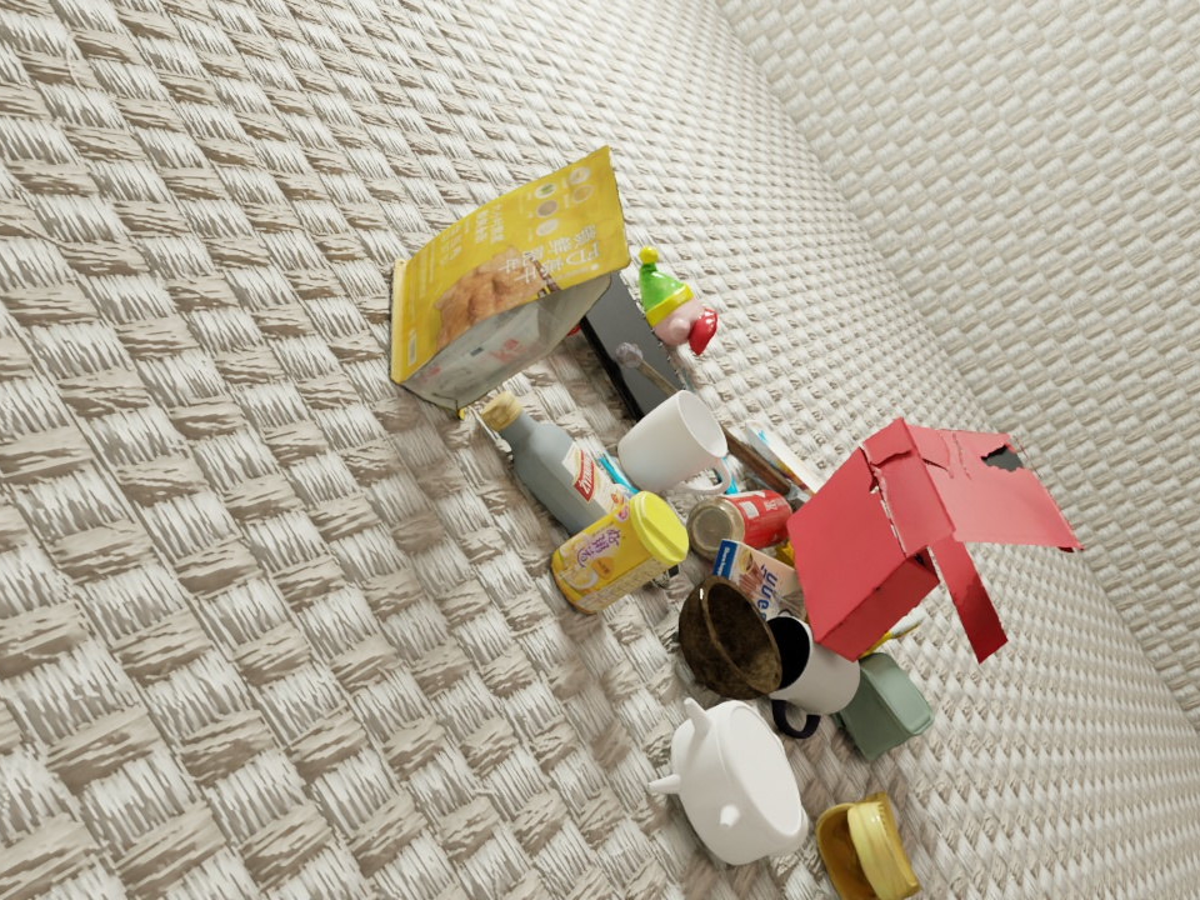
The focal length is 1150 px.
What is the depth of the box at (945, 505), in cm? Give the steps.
Endpoints: (788, 538), (1076, 538)
Physical span ≈ 29.1 cm
Span in pixels = 1076 − 788 = 288 px
Depth = focal length × physical span ÷ span in pixels = 1150 × 29.1 ÷ 288 = 116.2 cm
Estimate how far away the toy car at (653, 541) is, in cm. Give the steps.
Endpoints: (626, 486), (666, 584)
Physical span ≈ 10.1 cm
Span in pixels = √((666 − 626)² + (584 − 486)²) = 106 px
Depth = focal length × physical span ÷ span in pixels = 1150 × 10.1 ÷ 106 = 109.6 cm
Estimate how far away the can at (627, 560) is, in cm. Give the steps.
Endpoints: (561, 592), (676, 514)
Physical span ≈ 11.8 cm
Span in pixels = √((676 − 561)² + (592 − 514)²) = 139 px
Depth = focal length × physical span ÷ span in pixels = 1150 × 11.8 ÷ 139 = 97.6 cm
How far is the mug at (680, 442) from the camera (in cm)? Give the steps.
Endpoints: (617, 449), (728, 449)
Physical span ≈ 11.6 cm
Span in pixels = 728 − 617 = 111 px
Depth = focal length × physical span ÷ span in pixels = 1150 × 11.6 ÷ 111 = 120.2 cm
